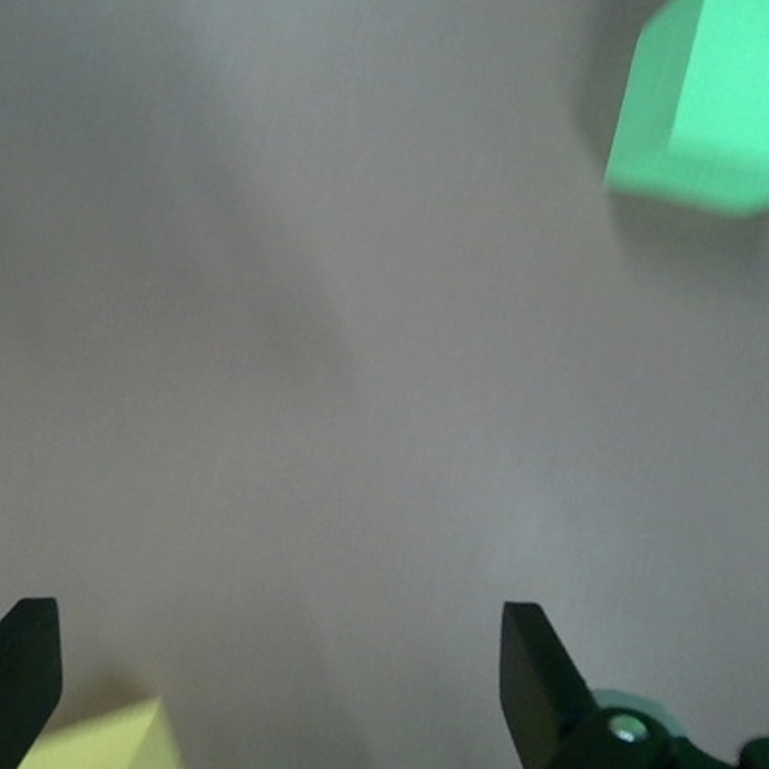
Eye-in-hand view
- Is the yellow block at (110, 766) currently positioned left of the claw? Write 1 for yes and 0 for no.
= 1
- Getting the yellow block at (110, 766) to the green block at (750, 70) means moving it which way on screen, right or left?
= right
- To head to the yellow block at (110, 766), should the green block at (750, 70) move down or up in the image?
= down
